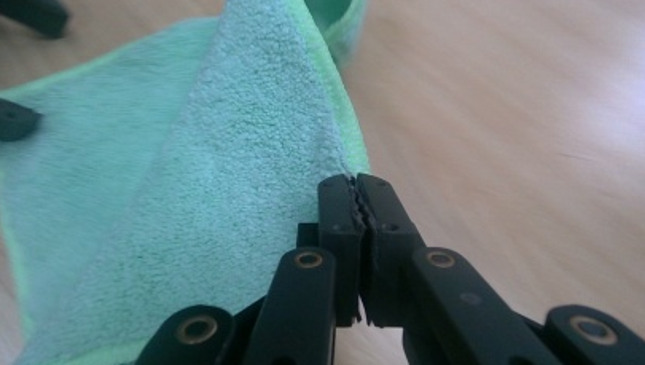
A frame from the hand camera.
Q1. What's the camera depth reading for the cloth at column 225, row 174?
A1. 0.161 metres

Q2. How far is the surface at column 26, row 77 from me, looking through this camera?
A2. 0.192 metres

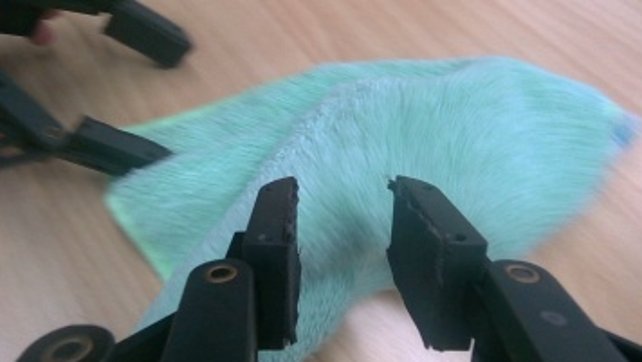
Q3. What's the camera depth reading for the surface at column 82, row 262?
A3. 0.168 metres

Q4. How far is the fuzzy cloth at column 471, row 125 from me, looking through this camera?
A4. 0.192 metres

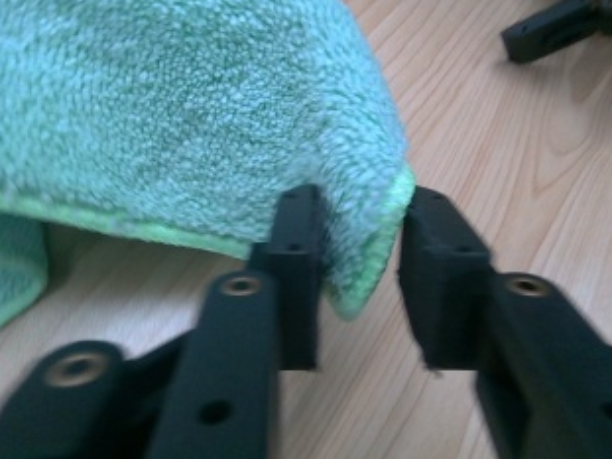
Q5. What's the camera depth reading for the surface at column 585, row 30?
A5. 0.197 metres

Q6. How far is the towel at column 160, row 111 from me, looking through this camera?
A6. 0.120 metres

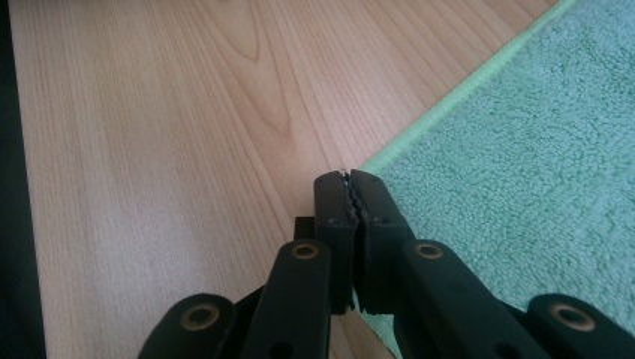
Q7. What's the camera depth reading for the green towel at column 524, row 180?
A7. 0.116 metres

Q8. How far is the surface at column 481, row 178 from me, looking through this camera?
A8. 0.117 metres

